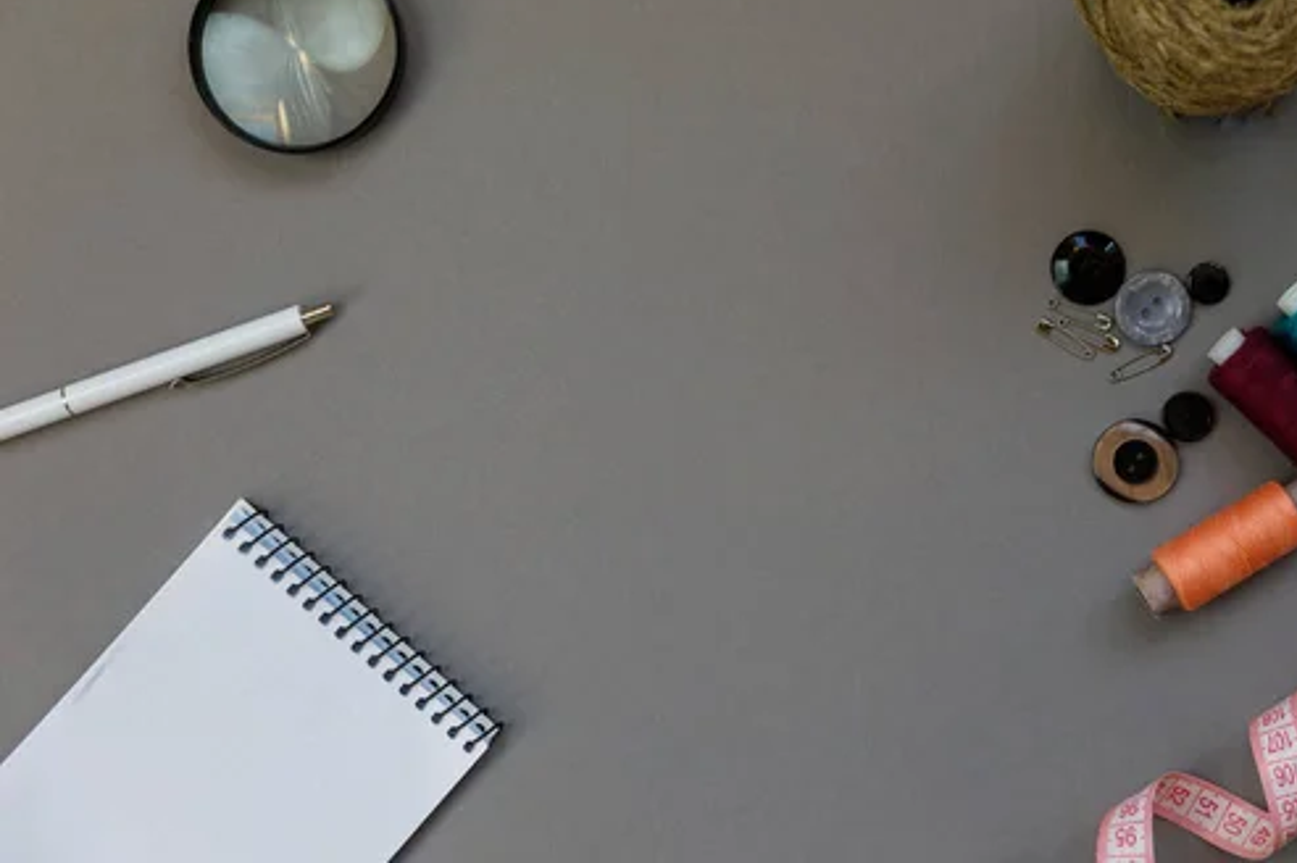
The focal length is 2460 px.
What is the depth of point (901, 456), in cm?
71.8
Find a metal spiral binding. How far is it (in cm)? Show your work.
Pixel: (361, 627)
Endpoints: (232, 511), (490, 740)
Size in pixels = sqrt((490 - 232)^2 + (740 - 511)^2) = 345 px
True size: about 10.1 cm
Depth = focal length * true size / size in pixels = 2460 * 10.1 / 345 = 72.0 cm
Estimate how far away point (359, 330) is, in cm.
73.4
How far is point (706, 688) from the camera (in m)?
0.717
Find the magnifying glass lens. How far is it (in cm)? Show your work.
Pixel: (295, 48)
Endpoints: (193, 61), (398, 35)
Size in pixels = sqrt((398 - 193)^2 + (61 - 35)^2) = 207 px
True size: about 6.1 cm
Depth = focal length * true size / size in pixels = 2460 * 6.1 / 207 = 72.5 cm
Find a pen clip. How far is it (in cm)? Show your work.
Pixel: (240, 364)
Endpoints: (174, 388), (311, 338)
Size in pixels = sqrt((311 - 174)^2 + (388 - 338)^2) = 146 px
True size: about 4.3 cm
Depth = focal length * true size / size in pixels = 2460 * 4.3 / 146 = 72.5 cm
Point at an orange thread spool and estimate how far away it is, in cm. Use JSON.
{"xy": [1232, 545], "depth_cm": 69.0}
